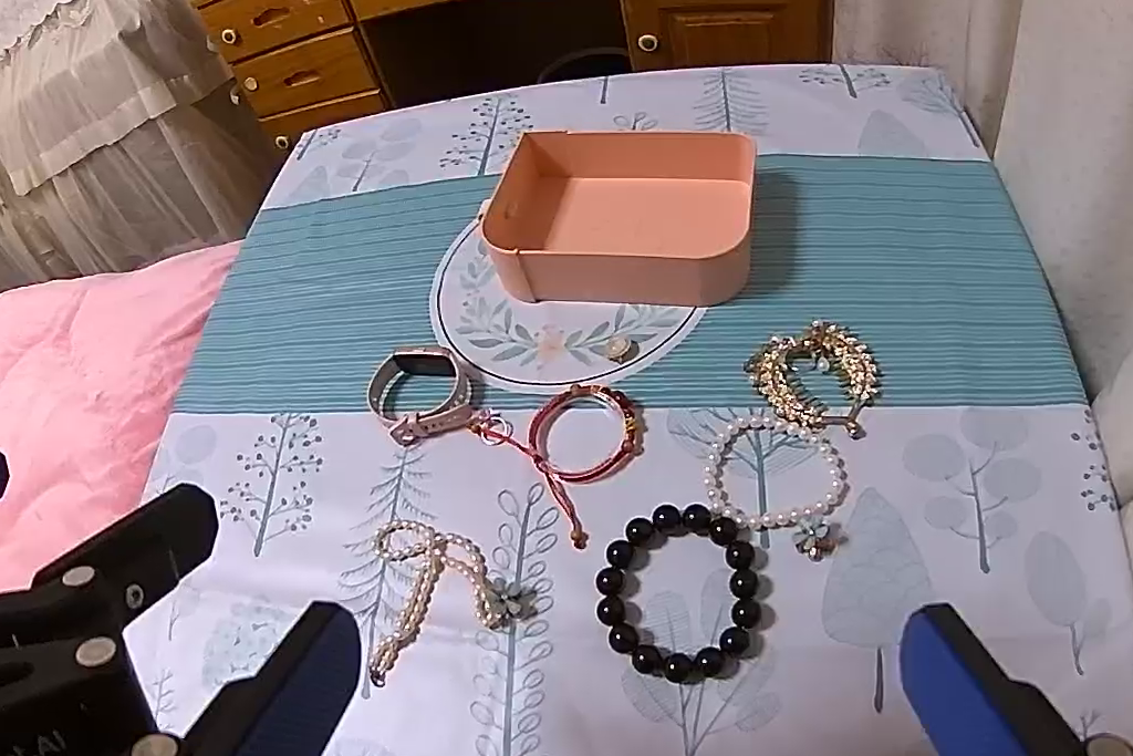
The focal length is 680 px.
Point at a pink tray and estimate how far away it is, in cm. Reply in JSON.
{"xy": [588, 214], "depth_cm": 48.7}
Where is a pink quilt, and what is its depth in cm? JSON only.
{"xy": [60, 374], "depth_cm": 70.6}
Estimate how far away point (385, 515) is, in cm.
38.6
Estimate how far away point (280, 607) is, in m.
0.363
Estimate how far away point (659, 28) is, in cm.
103.2
